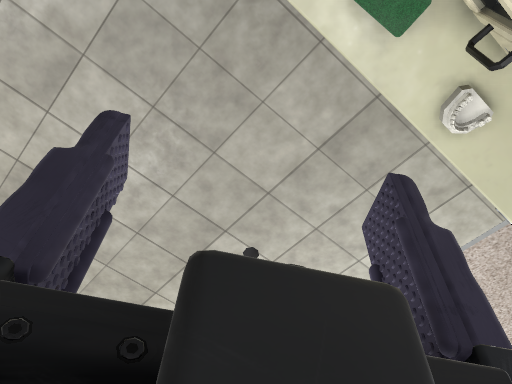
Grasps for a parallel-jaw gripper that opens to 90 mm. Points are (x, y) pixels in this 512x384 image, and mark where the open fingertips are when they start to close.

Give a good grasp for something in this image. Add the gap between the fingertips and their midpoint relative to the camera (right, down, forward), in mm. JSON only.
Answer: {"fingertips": [[439, 129], [487, 93]], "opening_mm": 87, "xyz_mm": [336, -130, 677]}

